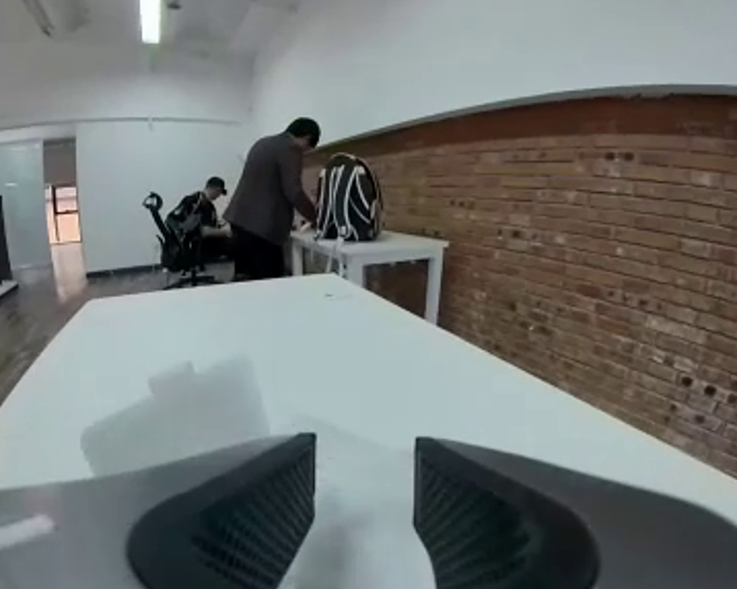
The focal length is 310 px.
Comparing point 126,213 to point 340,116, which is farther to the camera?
point 126,213

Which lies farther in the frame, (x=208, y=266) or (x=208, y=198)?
(x=208, y=266)

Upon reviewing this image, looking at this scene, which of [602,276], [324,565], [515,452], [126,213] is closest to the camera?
[324,565]

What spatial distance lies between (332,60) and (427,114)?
1.230 meters

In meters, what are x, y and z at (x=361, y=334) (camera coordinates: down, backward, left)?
(0.059, -0.447, 0.010)

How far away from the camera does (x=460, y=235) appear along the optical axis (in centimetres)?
154.7

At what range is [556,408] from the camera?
278mm

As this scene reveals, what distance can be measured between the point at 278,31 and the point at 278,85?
2.451 feet

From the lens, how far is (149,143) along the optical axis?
3294 mm

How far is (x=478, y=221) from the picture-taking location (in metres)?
1.438

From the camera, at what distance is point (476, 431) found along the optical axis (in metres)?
0.256

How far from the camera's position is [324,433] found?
25.4 centimetres

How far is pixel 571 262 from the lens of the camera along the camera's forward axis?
1.100 metres

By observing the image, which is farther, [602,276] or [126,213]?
[126,213]

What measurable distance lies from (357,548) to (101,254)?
479.5cm

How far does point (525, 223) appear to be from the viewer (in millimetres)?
1241

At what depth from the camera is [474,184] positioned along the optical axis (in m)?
1.421

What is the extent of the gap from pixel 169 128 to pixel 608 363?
492.0cm

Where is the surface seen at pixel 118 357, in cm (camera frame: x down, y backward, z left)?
(8.4, -33.9, 32.9)

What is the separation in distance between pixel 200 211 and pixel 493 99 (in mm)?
2558

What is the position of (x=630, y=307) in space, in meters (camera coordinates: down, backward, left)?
(0.052, -0.928, -0.952)

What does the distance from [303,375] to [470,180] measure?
1.408 meters

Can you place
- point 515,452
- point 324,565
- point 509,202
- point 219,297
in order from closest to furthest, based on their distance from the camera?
point 324,565, point 515,452, point 219,297, point 509,202
